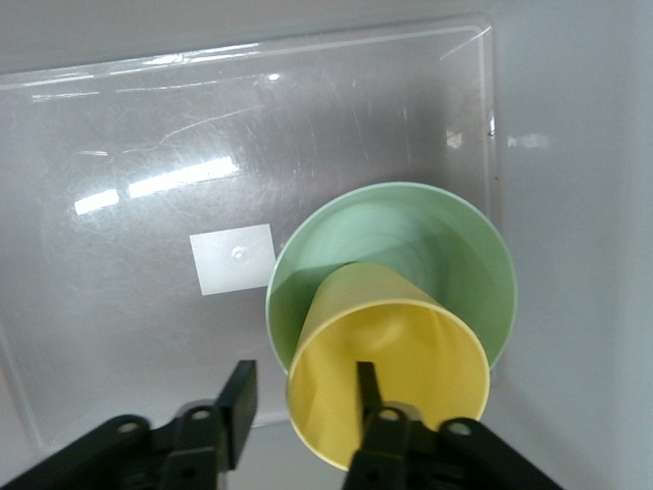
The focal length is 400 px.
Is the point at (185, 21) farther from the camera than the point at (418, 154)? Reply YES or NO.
NO
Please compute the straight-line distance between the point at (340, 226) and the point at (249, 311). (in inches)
2.9 inches
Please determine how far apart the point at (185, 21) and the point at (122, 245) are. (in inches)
4.7 inches
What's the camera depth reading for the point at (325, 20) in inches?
7.6 inches
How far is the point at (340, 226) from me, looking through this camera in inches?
8.8 inches
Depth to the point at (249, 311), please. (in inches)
9.1 inches
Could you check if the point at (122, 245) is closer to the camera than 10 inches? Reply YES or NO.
YES
